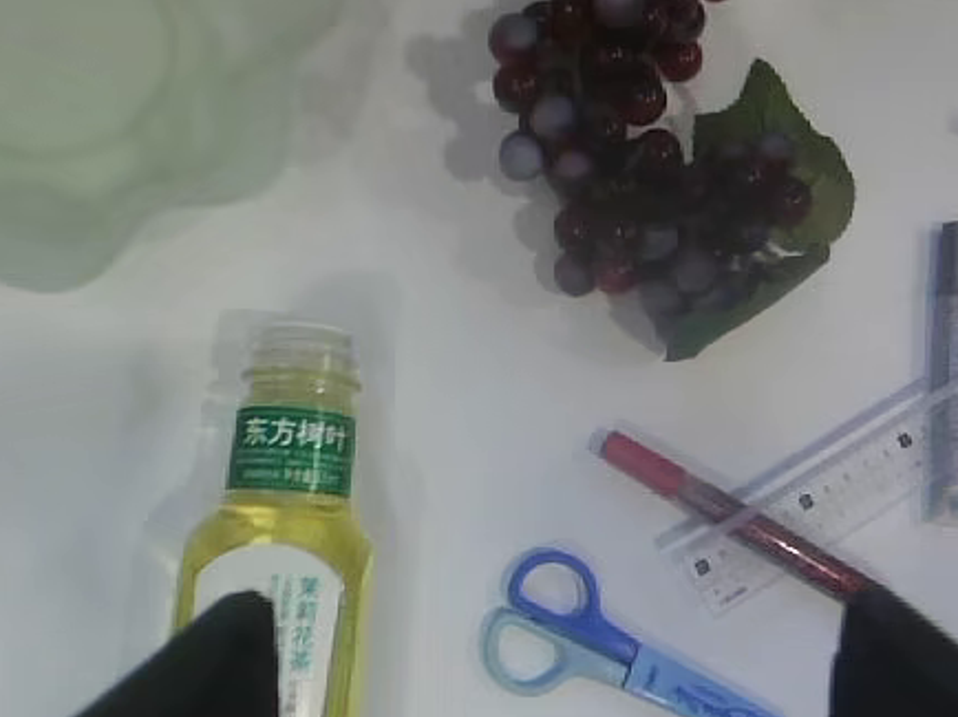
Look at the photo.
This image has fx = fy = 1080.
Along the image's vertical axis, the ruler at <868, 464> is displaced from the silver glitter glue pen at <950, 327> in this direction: down.
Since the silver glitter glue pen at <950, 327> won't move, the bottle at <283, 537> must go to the right in the image to meet it.
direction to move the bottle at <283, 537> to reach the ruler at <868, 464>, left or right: right
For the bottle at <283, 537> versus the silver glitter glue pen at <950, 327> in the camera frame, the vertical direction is down.
